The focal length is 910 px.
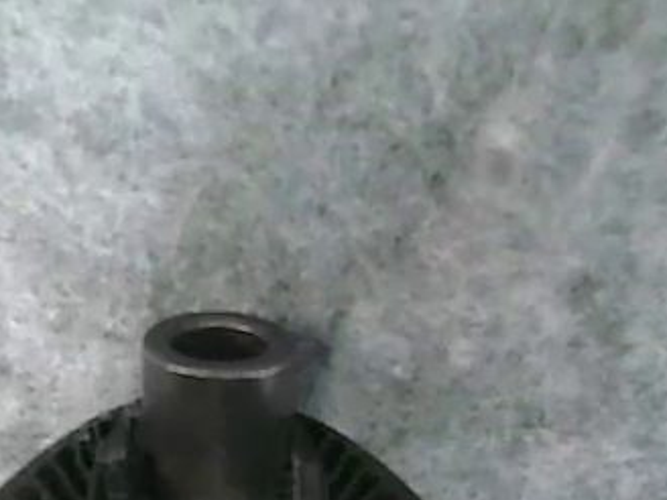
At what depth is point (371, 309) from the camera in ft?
0.39

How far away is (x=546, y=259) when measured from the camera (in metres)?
0.12

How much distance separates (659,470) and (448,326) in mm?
37

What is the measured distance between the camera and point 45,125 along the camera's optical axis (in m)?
0.11

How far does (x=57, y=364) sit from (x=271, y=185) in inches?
1.47

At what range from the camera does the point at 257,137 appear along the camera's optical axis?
0.362 feet

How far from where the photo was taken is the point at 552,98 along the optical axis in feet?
0.36

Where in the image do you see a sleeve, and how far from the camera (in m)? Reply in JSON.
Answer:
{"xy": [212, 381], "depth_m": 0.100}

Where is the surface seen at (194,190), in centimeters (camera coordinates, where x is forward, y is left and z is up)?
(11.2, 1.7, 0.7)

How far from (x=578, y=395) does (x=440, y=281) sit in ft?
0.08

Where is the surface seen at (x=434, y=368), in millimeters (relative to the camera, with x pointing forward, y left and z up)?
(121, -13, -16)

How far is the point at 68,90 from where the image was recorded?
4.23 inches

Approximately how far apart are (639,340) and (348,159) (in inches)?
1.77

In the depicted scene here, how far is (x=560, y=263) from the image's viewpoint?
117 millimetres

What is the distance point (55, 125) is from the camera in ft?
0.36
